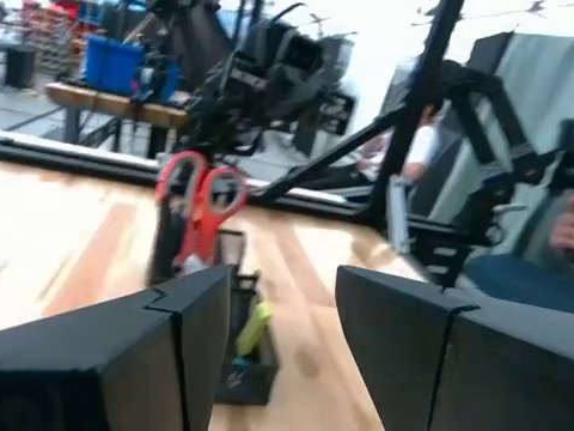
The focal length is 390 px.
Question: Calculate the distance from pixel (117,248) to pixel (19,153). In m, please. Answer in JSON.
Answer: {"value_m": 0.32}

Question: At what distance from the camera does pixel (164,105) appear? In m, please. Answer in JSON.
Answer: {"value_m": 1.63}

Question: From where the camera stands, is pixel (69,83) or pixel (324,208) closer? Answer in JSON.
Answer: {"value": "pixel (324,208)"}

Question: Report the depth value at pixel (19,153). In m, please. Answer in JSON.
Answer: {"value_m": 0.60}

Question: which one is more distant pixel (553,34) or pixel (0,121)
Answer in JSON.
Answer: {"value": "pixel (0,121)"}

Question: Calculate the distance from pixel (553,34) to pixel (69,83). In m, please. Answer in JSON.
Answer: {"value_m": 2.81}

